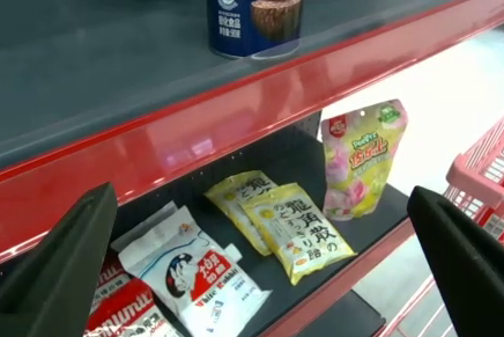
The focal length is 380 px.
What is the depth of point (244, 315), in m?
0.555
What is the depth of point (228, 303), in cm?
55.2
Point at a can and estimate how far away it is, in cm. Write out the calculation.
Position in the image: (253, 24)
Endpoints: (208, 28), (299, 28)
Span in pixels = 299 - 208 = 91 px
True span: about 5.9 cm
Depth = focal length * true span / span in pixels = 380 * 5.9 / 91 = 24.6 cm
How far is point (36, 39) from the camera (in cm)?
28.7
